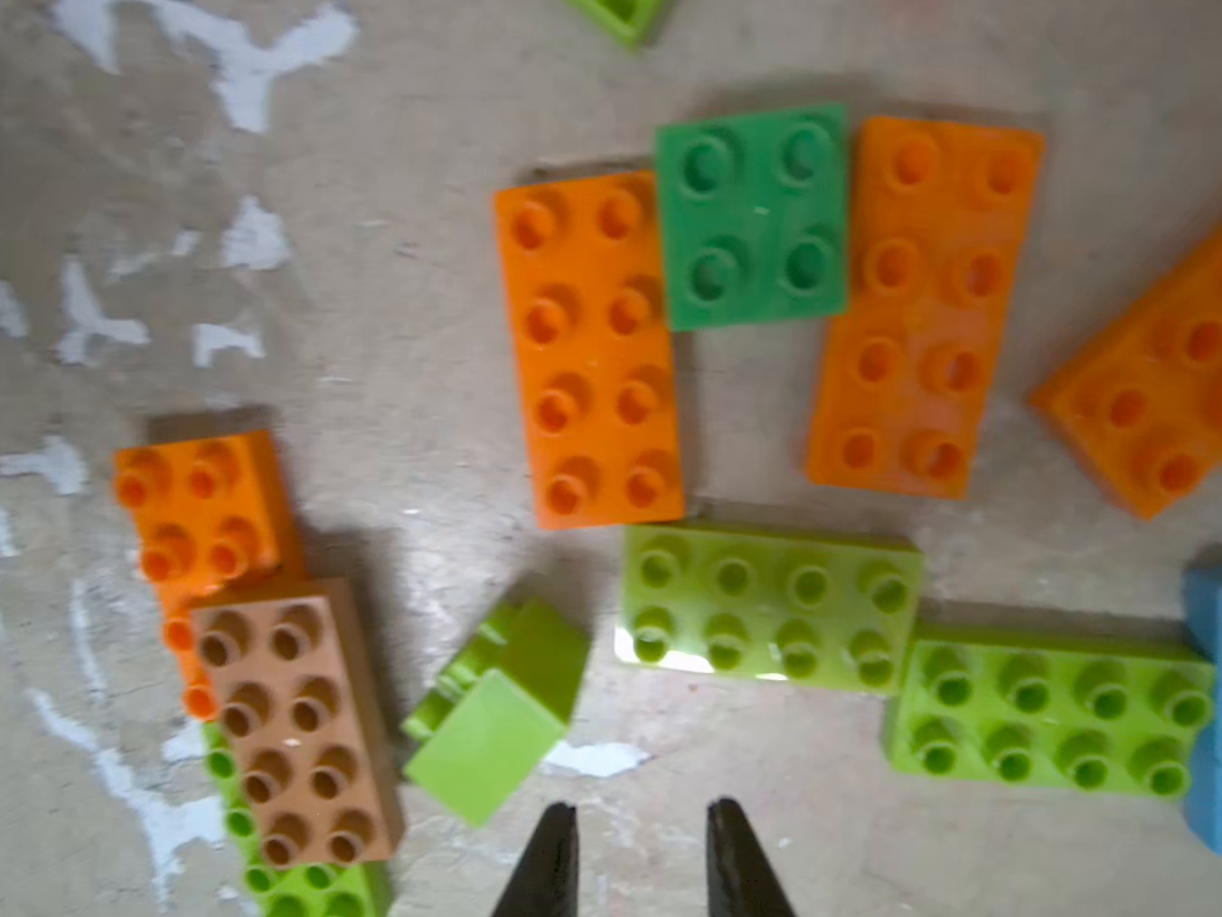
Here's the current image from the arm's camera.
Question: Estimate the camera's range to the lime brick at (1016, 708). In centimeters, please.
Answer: Maybe 13.1 cm.

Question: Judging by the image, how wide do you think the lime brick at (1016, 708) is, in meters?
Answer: roughly 0.033 m

